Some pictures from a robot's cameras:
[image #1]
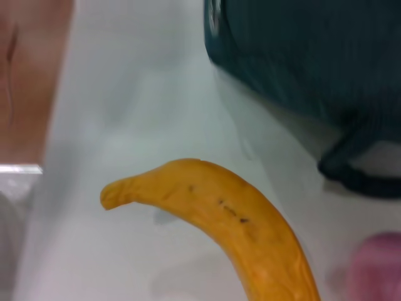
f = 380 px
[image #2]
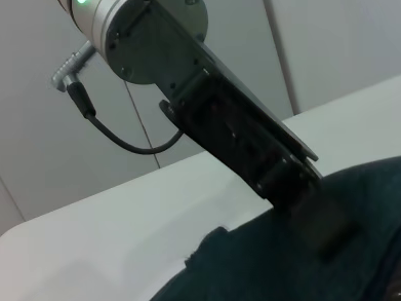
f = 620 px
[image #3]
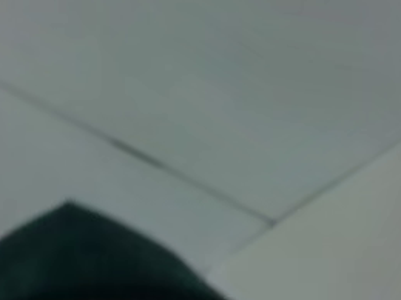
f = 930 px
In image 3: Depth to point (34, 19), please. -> approx. 574 millimeters
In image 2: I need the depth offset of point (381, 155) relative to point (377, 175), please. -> approx. 437 millimeters
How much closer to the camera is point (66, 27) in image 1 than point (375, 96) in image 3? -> 216 millimeters
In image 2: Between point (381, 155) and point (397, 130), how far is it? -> approx. 51 millimeters
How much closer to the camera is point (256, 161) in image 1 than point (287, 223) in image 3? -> 404 millimeters
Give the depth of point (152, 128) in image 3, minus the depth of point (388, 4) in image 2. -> -122 millimeters
